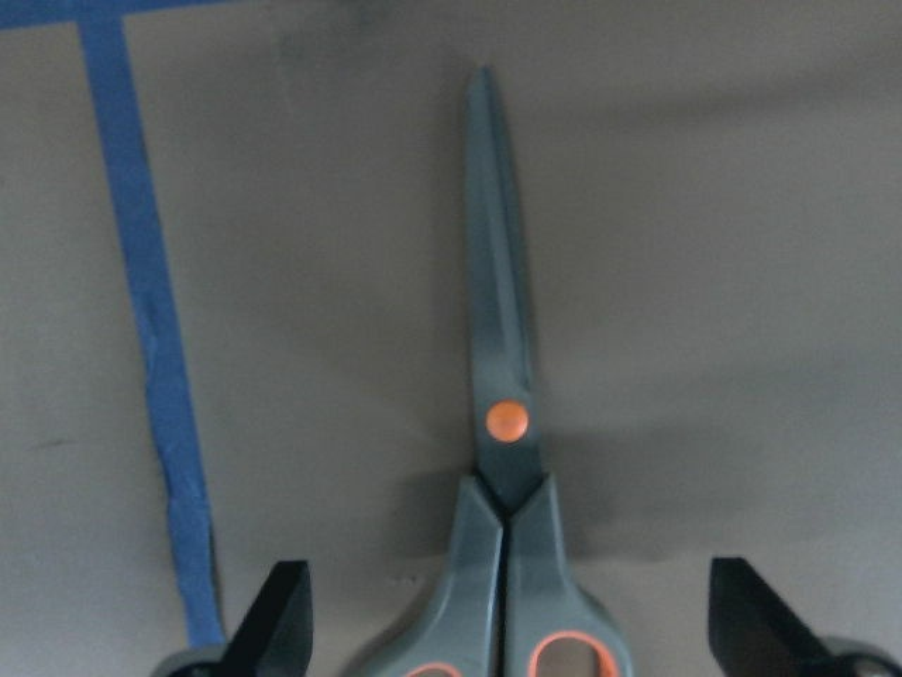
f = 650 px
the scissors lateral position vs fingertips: left by 0.1 cm
